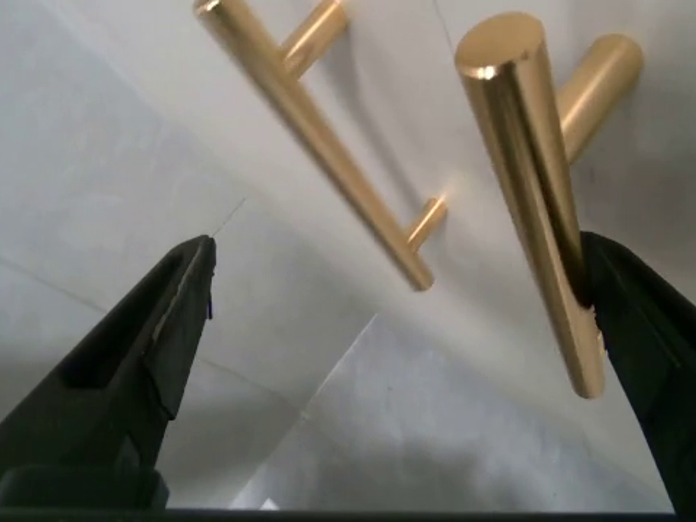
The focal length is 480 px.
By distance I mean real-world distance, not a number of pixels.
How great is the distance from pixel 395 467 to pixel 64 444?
705 mm

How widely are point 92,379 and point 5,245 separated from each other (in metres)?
0.45

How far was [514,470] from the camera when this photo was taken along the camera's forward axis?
2.084ft

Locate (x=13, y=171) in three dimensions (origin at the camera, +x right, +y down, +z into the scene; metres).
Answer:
(-0.299, -0.080, 0.433)

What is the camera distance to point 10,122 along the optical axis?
16.42 inches

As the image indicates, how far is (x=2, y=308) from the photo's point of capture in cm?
47.4

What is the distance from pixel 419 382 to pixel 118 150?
0.54 m

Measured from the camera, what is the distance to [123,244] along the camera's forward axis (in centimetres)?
51.6

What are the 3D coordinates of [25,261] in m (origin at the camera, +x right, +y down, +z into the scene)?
(-0.313, 0.001, 0.469)

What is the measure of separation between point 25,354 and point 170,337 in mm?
501

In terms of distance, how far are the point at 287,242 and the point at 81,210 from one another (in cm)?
24.5

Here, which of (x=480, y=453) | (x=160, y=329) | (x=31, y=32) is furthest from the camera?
(x=480, y=453)

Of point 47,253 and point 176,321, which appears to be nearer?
point 176,321

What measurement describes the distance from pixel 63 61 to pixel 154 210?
16.2 cm

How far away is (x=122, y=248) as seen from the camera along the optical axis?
0.52 m

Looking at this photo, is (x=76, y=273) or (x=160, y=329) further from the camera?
(x=76, y=273)

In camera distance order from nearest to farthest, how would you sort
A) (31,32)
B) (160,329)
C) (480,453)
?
1. (160,329)
2. (31,32)
3. (480,453)

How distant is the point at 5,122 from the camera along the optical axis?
414mm

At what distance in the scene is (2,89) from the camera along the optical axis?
1.326 ft

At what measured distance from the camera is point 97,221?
49.1cm

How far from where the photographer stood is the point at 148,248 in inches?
21.00

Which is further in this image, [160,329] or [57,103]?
[57,103]

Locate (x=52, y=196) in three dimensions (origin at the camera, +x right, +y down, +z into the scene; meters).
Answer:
(-0.280, -0.061, 0.458)
